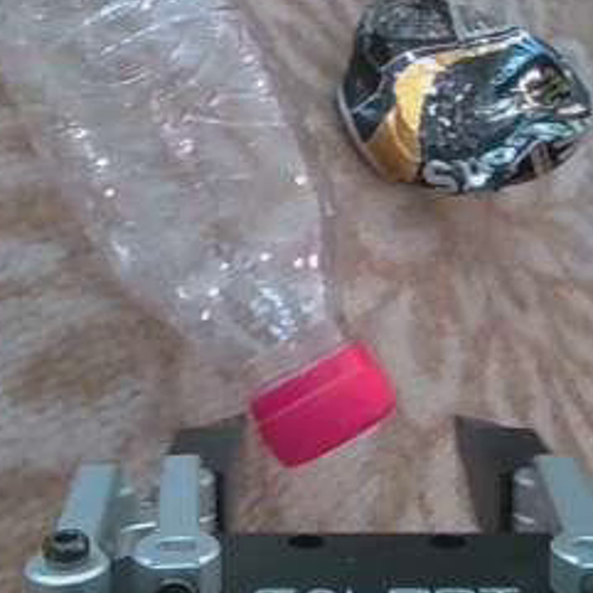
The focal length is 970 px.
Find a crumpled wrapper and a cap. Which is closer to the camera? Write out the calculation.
Crumpled wrapper: pixel (466, 92), depth ≈ 34.8 cm
Cap: pixel (323, 402), depth ≈ 20.2 cm
Depths: 20.2 < 34.8
Closer to the camera: cap
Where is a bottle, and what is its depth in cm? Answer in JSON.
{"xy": [84, 3], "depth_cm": 21.4}
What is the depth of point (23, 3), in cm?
21.6
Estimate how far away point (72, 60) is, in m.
0.21
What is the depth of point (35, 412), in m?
0.21
